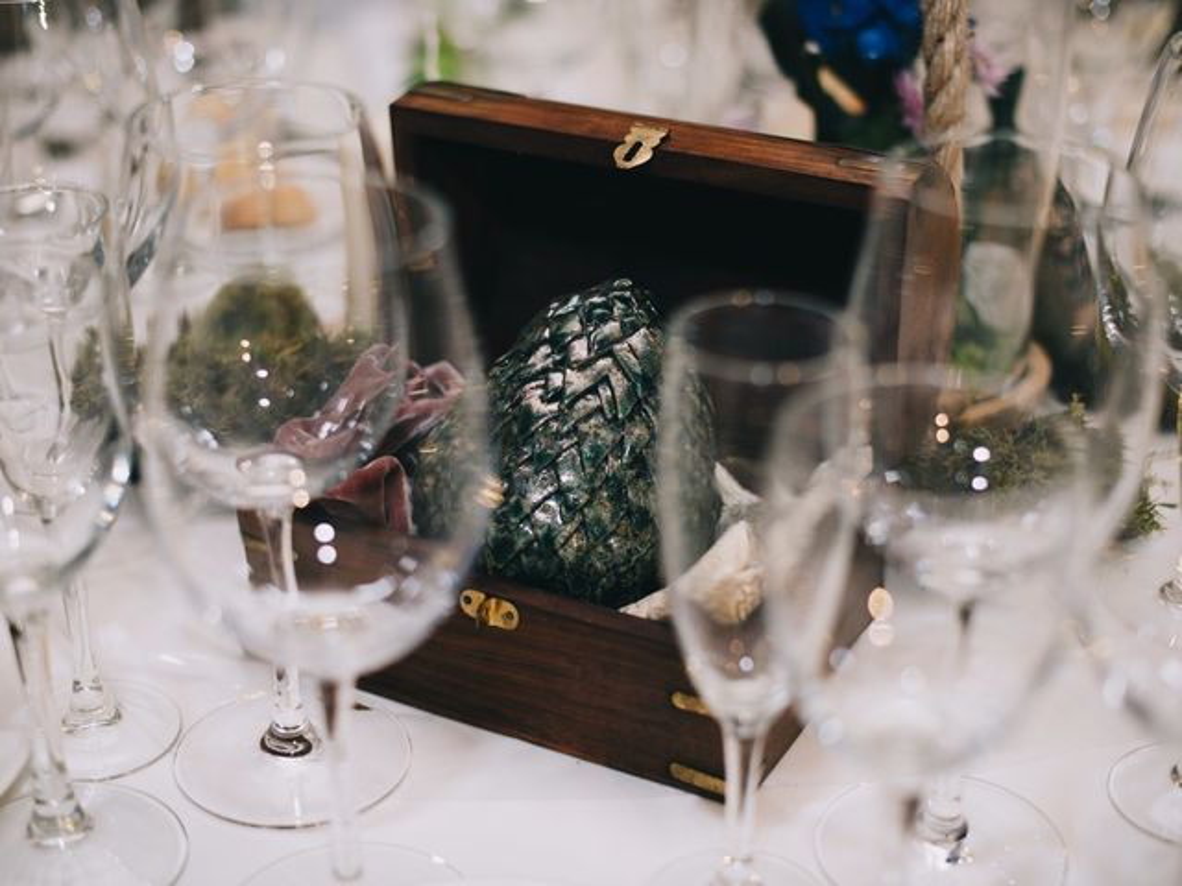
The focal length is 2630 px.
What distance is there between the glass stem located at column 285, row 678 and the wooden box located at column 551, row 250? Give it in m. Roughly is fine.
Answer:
0.21 metres
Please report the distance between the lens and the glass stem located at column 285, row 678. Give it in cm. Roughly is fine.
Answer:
75 centimetres
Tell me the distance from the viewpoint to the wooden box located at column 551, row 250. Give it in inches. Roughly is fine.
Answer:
35 inches
